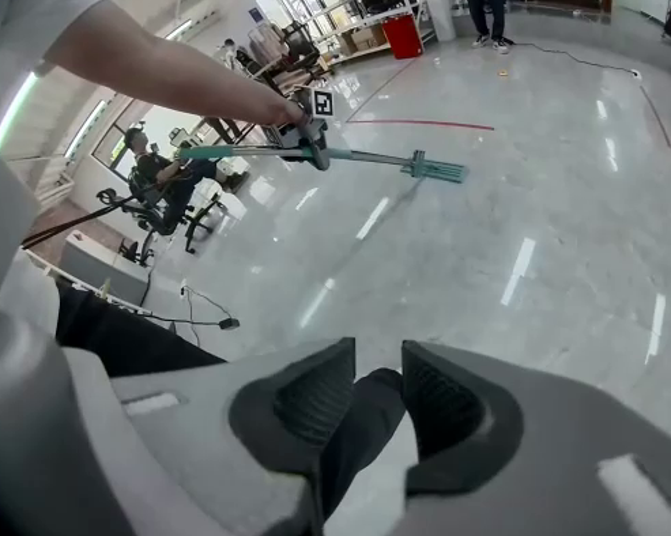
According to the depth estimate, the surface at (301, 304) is 962 millimeters from the camera.
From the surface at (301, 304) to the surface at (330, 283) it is 172 millimeters.
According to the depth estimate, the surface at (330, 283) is 914 millimeters from the camera.
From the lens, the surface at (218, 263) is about 1545 millimeters away.
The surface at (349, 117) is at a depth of 1401 millimeters.
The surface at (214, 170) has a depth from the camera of 1510 millimeters.
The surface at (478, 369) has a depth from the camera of 67 millimeters.
